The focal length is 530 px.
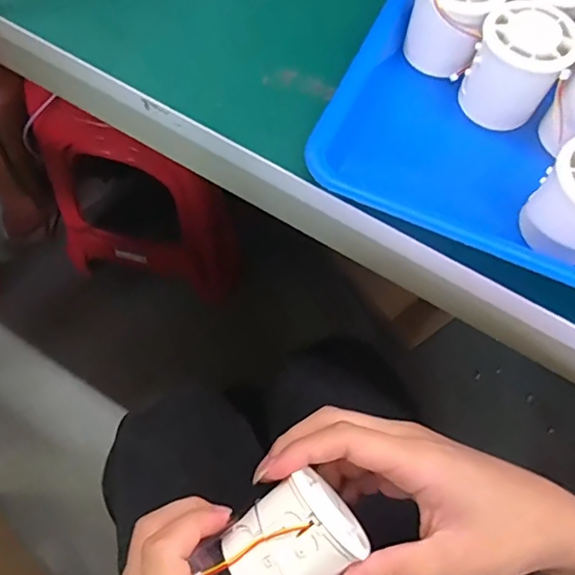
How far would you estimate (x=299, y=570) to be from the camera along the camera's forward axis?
0.819 feet

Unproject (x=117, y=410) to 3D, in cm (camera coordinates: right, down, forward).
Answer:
(-31.3, 22.7, 96.3)

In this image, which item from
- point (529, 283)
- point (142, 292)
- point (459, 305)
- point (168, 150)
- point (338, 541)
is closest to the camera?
point (338, 541)

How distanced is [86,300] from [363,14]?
888 mm

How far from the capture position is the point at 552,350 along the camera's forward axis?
34.0 cm

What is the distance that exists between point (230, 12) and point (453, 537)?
1.267 feet

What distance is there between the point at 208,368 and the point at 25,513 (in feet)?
1.396

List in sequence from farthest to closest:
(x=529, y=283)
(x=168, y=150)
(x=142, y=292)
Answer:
1. (x=142, y=292)
2. (x=168, y=150)
3. (x=529, y=283)

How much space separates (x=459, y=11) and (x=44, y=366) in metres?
0.926

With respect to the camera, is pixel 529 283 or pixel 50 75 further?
pixel 50 75

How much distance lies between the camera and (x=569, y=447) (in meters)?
0.924

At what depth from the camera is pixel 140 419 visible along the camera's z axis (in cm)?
46.8

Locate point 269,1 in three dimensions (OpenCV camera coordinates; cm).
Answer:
(-1.5, -21.7, 41.5)

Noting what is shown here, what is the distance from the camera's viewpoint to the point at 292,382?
486 mm

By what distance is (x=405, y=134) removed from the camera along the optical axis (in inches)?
14.10

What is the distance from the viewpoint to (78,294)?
1101 millimetres

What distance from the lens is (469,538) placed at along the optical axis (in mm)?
258

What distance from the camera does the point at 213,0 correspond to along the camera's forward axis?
1.372ft

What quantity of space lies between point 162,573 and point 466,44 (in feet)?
1.170

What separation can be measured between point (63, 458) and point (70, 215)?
0.438 metres

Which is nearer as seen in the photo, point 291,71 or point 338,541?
point 338,541

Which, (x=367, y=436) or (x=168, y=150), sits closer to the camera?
(x=367, y=436)

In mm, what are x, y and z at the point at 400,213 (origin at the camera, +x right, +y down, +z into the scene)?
(64, -42, 310)
